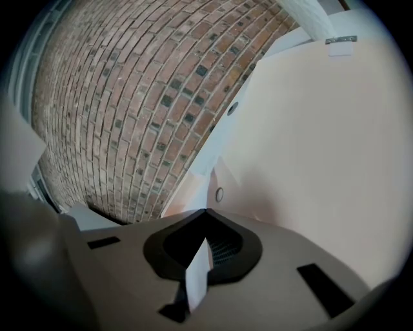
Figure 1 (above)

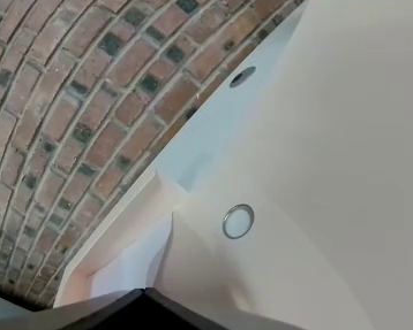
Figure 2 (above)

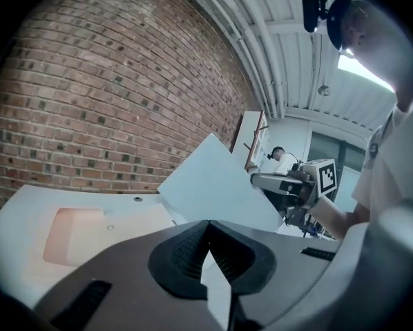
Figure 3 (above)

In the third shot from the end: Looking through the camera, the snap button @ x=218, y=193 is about 180 mm away.
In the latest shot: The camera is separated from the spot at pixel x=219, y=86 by 941 mm.
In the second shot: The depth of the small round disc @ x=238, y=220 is 138 mm.
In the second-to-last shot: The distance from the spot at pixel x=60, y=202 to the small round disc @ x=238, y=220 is 454 mm.
